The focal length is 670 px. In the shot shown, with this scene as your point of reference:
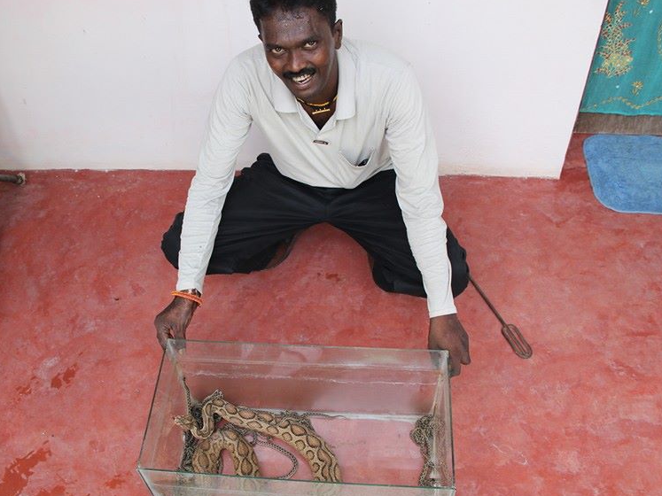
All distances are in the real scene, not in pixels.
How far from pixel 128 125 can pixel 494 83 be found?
156cm

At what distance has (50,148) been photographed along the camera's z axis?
3.04 metres

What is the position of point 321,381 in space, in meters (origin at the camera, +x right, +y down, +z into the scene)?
(-0.03, 0.42, 2.09)

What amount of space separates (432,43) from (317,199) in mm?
777

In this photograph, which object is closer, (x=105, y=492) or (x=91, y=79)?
(x=105, y=492)

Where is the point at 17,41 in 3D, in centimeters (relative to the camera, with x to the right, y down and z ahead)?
(-127, -84, 265)

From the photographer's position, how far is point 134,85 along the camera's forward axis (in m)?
2.77

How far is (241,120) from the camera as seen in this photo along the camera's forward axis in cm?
210

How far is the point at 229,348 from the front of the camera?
2.02 m

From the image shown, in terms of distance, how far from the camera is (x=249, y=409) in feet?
6.96

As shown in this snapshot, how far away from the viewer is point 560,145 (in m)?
2.85

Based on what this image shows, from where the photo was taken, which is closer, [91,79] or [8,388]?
[8,388]

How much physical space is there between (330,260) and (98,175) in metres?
1.22

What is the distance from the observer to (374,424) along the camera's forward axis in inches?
84.3

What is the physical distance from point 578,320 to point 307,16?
4.82 feet

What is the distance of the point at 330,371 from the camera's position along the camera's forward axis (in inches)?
81.4

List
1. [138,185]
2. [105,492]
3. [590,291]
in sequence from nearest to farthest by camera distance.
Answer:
1. [105,492]
2. [590,291]
3. [138,185]

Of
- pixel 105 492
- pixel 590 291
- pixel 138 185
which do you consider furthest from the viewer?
pixel 138 185

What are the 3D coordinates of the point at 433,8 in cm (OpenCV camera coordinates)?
(37, -87, 247)

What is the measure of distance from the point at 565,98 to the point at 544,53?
0.23 m

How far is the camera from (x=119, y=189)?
3.00m

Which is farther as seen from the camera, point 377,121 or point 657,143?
point 657,143

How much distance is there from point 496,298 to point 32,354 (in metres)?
1.71
